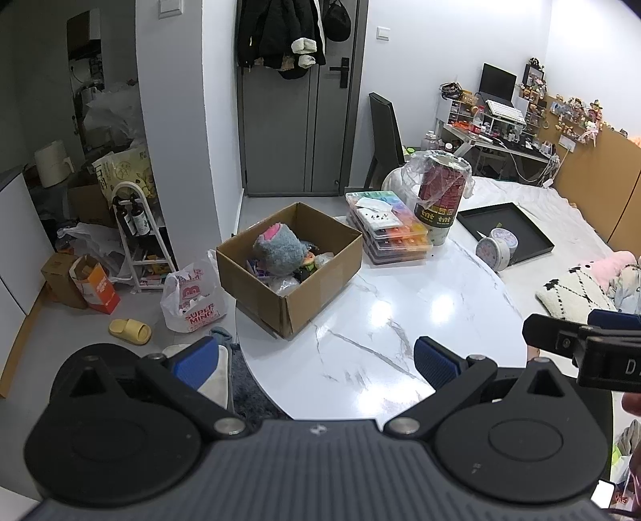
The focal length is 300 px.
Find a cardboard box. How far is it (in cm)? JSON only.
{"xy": [321, 276], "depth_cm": 44.2}
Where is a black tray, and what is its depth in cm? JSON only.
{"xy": [527, 226], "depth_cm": 122.3}
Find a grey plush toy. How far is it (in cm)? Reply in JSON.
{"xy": [278, 250], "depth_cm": 45.1}
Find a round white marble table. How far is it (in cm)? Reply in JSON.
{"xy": [392, 320], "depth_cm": 49.5}
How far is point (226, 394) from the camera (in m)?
1.040
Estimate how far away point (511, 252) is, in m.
0.999
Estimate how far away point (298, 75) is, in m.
1.541
